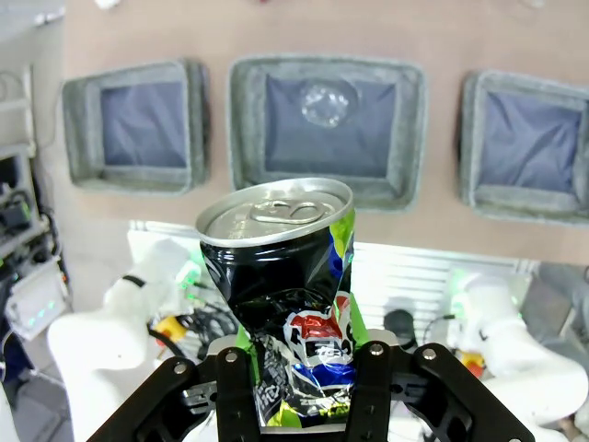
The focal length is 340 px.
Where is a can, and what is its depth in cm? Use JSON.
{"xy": [277, 239], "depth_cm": 10.9}
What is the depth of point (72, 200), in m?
1.762
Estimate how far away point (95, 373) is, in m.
0.506
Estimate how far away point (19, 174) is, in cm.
155.0
